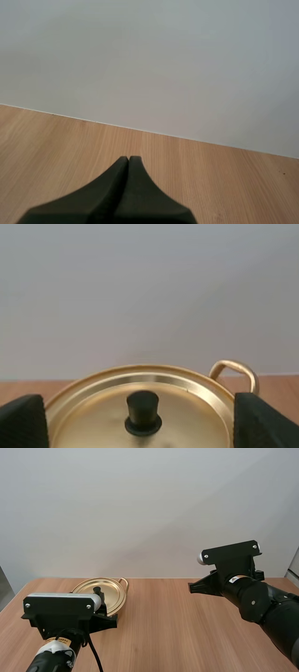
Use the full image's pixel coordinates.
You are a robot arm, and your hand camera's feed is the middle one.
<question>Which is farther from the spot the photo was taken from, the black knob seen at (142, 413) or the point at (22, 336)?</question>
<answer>point at (22, 336)</answer>
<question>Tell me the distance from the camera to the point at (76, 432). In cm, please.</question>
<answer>25.3</answer>
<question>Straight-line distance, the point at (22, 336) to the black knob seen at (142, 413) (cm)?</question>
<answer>26.4</answer>
